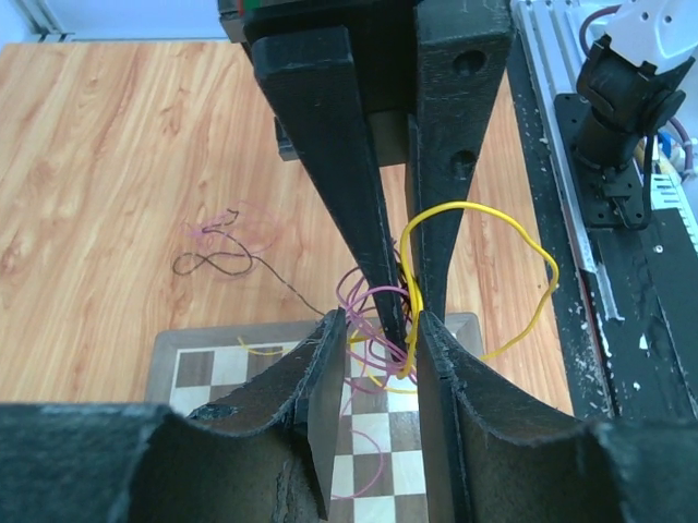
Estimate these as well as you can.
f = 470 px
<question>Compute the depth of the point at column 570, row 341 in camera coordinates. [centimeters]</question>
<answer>Roughly 42.5 cm from the viewpoint.</answer>
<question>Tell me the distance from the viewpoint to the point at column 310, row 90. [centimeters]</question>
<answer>Maybe 11.0 cm.</answer>
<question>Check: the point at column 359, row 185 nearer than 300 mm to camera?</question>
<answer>Yep.</answer>
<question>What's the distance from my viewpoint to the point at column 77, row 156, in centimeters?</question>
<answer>Estimated at 58.5 cm.</answer>
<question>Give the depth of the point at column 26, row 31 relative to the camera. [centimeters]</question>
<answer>74.5 cm.</answer>
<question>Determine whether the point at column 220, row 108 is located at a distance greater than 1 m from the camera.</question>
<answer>Nope.</answer>
